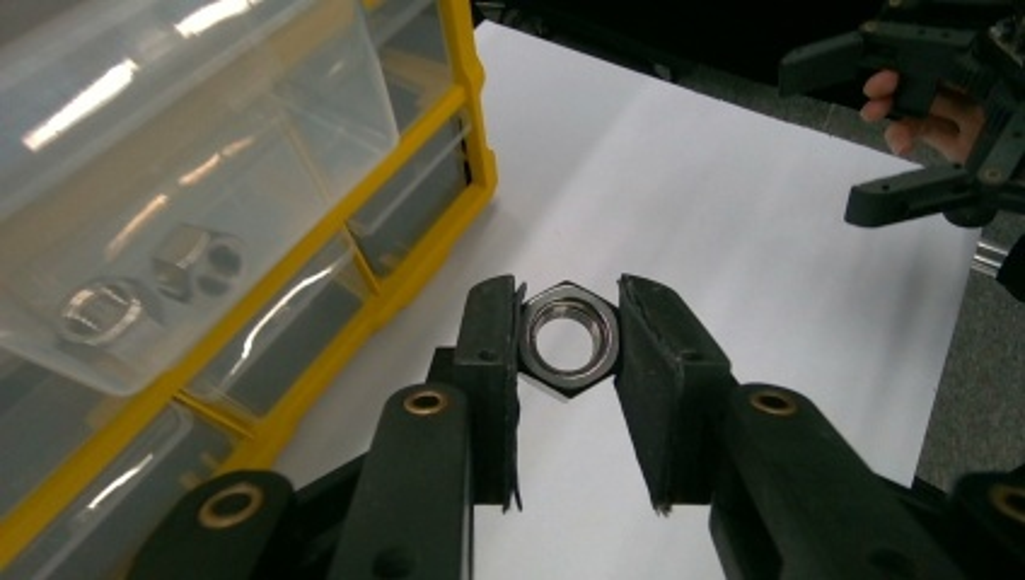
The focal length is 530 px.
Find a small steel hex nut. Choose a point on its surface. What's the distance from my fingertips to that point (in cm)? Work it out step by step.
Where the fingertips would meet: pixel (561, 320), depth ≈ 11.2 cm
Small steel hex nut: pixel (566, 303), depth ≈ 9.7 cm
Forward = object depth - fingertip depth = 9.7 - 11.2 = -1.5 cm
Right of the fingertips ≈ 0.0 cm
Down from the fingertips ≈ -0.4 cm
Straight-line distance = √(forward² + right² + down²) = √((-1.5)² + 0.0² + (-0.4)²) = 1.6 cm
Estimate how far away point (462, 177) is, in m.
0.403
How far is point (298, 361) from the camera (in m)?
0.330
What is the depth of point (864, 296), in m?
0.370
